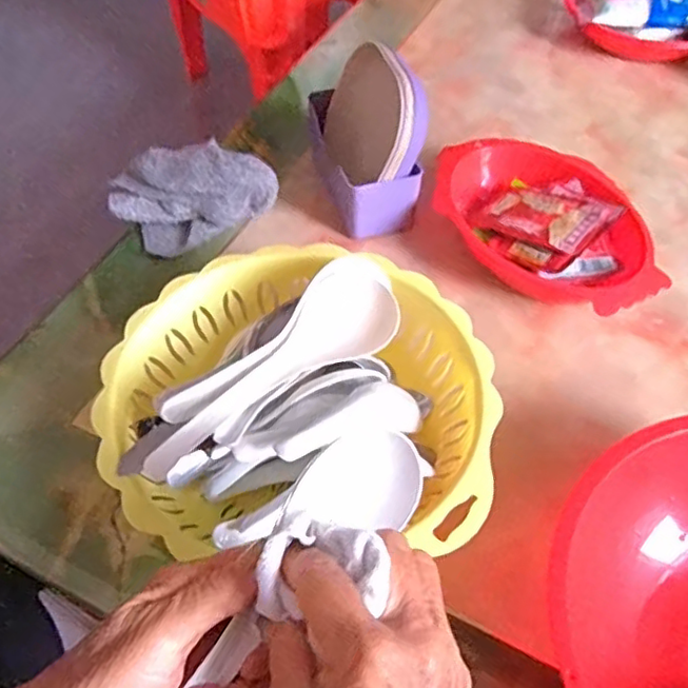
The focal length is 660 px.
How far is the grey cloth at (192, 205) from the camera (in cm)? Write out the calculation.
Opposite edges: (124, 221), (255, 156)
Actual size ≈ 13.1 cm
Size in the image = √((255 - 124)² + (221 - 156)²) = 146 px
Distance = focal length × actual size / size in the image = 660 × 13.1 / 146 = 59.2 cm
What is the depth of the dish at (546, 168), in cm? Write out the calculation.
Opposite edges: (432, 204), (670, 280)
Actual size ≈ 21.4 cm
Size in the image = √((670 - 432)² + (280 - 204)²) = 250 px
Distance = focal length × actual size / size in the image = 660 × 21.4 / 250 = 56.5 cm
